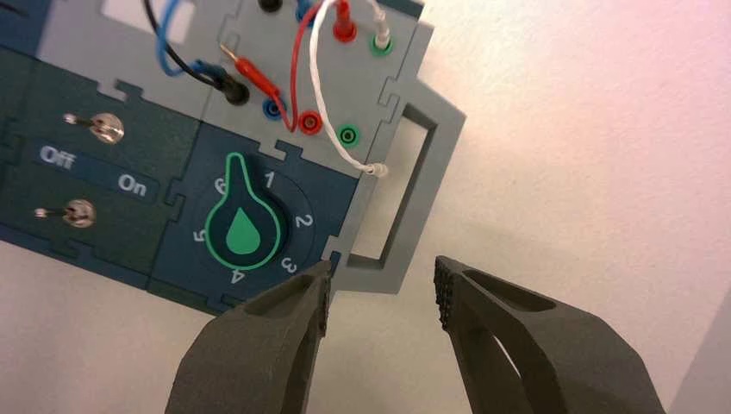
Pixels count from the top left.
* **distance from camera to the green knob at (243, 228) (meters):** 0.199
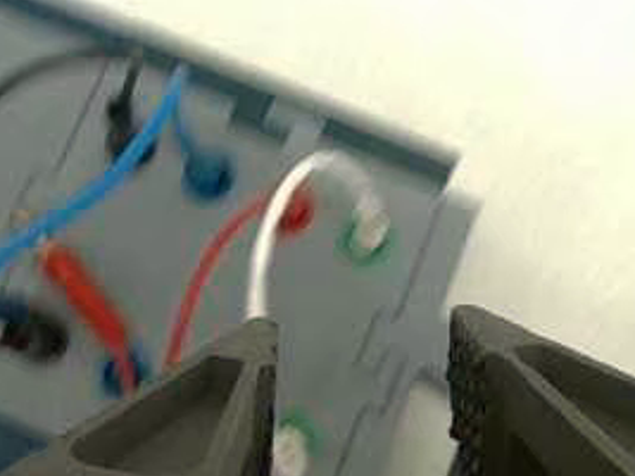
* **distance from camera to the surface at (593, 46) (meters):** 0.374
